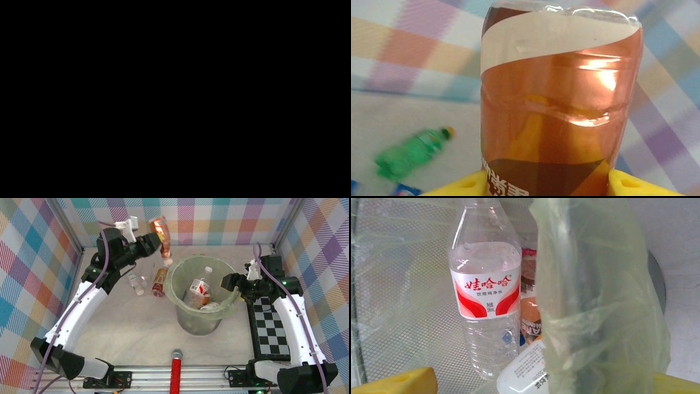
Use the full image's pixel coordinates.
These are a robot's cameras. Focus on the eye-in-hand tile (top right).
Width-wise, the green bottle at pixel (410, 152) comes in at 5.8 centimetres.
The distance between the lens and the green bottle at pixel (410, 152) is 43.7 centimetres.
